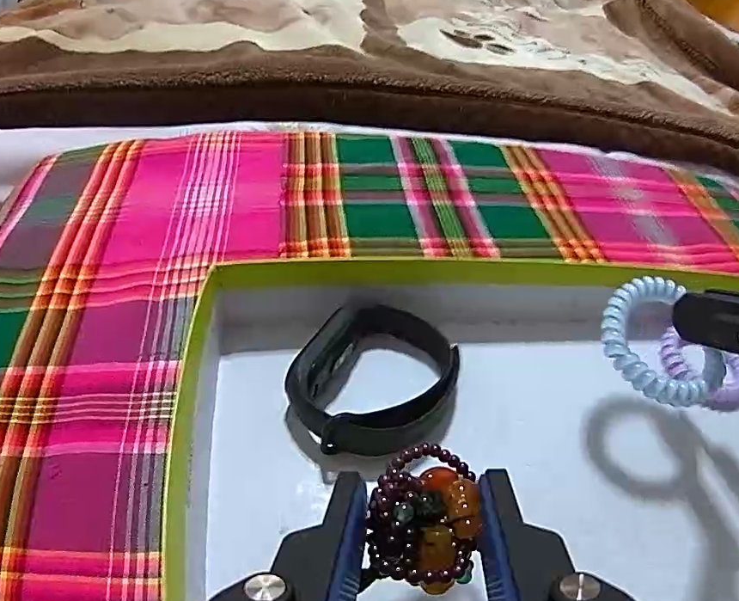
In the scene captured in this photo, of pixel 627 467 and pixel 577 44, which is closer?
pixel 627 467

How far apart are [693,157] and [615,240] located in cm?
30.6

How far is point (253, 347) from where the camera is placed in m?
0.206

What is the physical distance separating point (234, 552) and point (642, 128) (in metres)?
0.532

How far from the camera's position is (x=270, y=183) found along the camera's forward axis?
29.4 centimetres

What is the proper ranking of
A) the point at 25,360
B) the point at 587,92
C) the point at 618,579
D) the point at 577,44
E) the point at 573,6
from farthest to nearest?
the point at 573,6
the point at 577,44
the point at 587,92
the point at 25,360
the point at 618,579

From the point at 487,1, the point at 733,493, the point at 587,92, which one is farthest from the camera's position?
the point at 487,1

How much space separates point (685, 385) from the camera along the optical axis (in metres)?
0.159

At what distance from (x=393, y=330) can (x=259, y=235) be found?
0.095 meters

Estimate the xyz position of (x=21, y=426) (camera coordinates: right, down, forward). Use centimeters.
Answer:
(-13.7, 4.4, 16.9)

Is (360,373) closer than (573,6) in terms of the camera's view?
Yes

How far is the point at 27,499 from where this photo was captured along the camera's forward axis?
0.487ft

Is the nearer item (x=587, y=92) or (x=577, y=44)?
(x=587, y=92)

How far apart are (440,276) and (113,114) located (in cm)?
38.1

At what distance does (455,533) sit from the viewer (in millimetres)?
104

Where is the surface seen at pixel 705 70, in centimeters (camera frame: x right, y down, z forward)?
(75.9, -56.1, 97.0)

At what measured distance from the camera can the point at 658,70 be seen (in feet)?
2.907

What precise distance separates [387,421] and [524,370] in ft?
0.234

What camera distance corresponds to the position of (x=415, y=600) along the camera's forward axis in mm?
139

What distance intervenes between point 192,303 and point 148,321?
0.069ft

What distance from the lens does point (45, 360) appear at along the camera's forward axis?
192 mm

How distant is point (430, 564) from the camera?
101 millimetres

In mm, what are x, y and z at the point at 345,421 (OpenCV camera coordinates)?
(-8, 38, 164)
